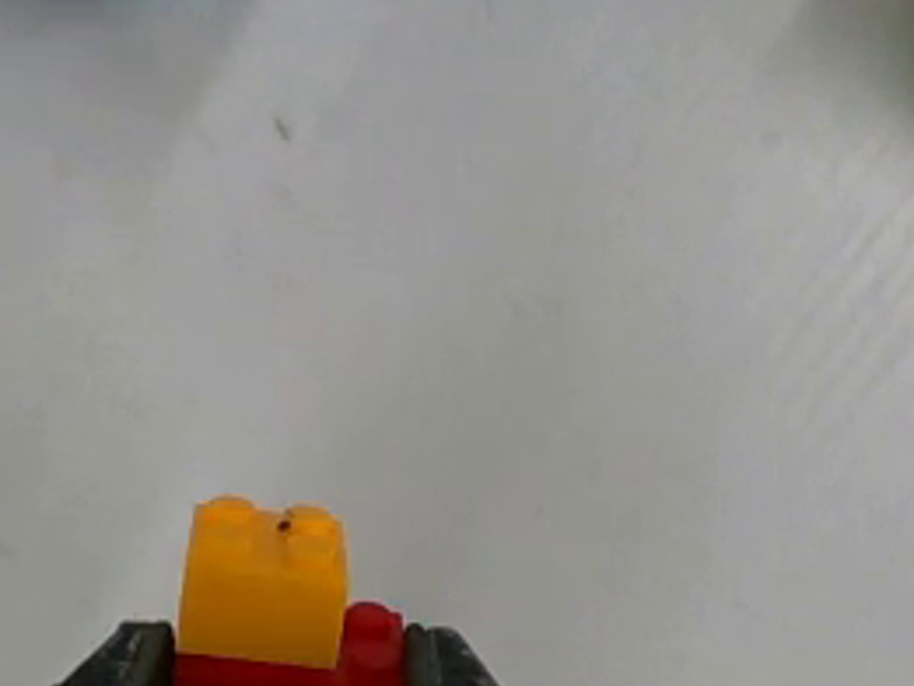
Query: What's the camera's distance to the orange lego at (x=264, y=582)?
Result: 13.2 cm.
Query: How wide does the orange lego at (x=264, y=582) measure?
Result: 1.5 cm.
